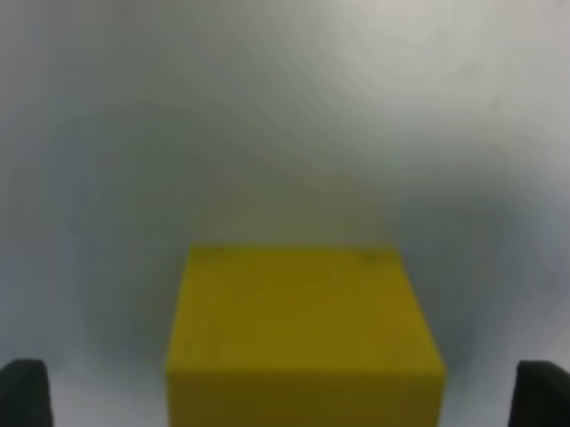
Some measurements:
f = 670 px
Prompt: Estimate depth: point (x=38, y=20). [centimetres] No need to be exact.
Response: Approximately 11 centimetres.

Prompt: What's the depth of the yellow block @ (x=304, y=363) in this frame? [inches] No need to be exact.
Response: Approximately 4 inches.

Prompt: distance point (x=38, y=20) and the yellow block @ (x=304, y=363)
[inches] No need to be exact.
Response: Approximately 3 inches.

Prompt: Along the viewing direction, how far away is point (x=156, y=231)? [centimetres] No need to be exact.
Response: Approximately 13 centimetres.

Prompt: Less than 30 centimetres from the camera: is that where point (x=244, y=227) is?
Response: Yes.

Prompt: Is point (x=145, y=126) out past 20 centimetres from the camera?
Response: No.

